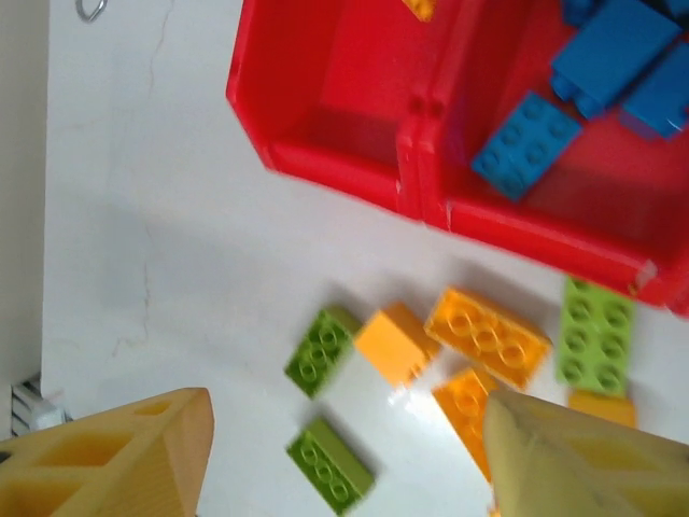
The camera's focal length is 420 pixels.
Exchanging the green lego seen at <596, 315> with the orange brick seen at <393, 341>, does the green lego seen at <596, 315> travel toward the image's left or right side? left
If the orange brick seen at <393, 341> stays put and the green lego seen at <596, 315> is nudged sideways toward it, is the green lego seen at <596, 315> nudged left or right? left
